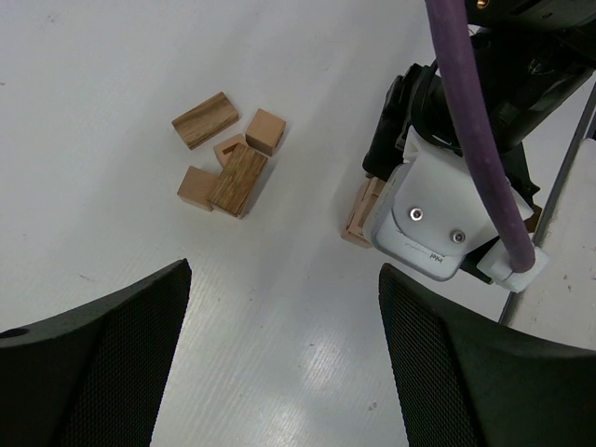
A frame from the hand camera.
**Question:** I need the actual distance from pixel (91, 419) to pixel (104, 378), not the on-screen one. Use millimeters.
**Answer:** 9 mm

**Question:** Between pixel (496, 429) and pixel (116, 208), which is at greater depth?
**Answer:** pixel (116, 208)

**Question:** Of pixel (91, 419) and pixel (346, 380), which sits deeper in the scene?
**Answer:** pixel (346, 380)

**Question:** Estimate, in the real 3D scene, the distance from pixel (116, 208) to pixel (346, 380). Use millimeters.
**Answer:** 276 mm

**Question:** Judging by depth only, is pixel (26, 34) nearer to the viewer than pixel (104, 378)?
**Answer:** nope

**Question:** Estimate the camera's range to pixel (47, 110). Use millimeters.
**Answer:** 355 mm

